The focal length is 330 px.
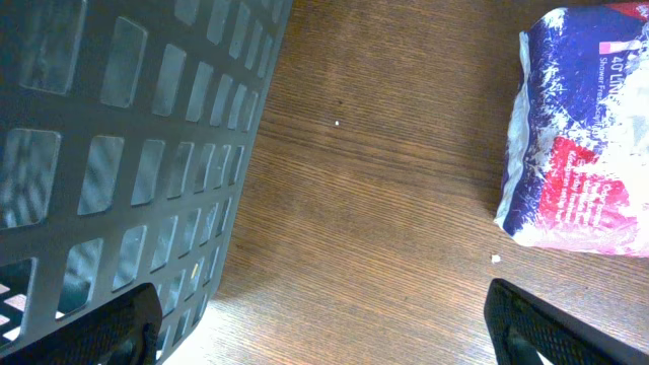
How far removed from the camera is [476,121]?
0.238 meters

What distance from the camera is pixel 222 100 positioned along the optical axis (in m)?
0.182

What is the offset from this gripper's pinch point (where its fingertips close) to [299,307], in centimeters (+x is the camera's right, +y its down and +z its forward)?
(-2.1, 7.0, 17.8)

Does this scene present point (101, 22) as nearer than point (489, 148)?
Yes

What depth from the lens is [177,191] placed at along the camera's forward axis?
0.529 ft

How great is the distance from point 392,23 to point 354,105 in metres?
0.068

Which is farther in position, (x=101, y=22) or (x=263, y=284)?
(x=263, y=284)

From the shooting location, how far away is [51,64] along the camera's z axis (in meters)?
0.084

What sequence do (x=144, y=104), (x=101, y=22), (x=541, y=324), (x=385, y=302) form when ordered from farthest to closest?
(x=385, y=302) → (x=144, y=104) → (x=101, y=22) → (x=541, y=324)

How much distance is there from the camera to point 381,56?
251mm

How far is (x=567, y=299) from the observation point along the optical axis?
0.751 ft

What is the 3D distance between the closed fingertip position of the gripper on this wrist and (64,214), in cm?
8.3

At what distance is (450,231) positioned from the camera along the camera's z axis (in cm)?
24.5

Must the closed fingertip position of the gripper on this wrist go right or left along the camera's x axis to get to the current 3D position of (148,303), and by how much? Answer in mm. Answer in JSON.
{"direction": "left", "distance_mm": 48}

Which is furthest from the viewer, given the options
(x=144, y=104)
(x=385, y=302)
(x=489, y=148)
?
(x=385, y=302)

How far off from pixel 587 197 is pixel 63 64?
0.227 meters

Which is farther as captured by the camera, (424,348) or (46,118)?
(424,348)

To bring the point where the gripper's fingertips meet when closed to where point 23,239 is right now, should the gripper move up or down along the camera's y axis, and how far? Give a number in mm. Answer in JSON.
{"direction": "up", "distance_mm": 18}

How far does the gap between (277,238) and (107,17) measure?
205 millimetres

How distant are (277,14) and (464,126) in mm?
154

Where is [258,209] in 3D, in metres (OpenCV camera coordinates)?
(-0.057, 0.022, 0.279)

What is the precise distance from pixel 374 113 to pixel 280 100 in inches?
3.07

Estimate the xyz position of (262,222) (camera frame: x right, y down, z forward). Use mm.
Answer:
(-54, 33, 278)

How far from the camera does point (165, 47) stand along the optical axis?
123 millimetres

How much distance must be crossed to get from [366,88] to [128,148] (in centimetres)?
18.1

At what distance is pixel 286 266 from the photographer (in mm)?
275

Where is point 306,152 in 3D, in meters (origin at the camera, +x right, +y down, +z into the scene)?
(-0.015, -0.025, 0.267)
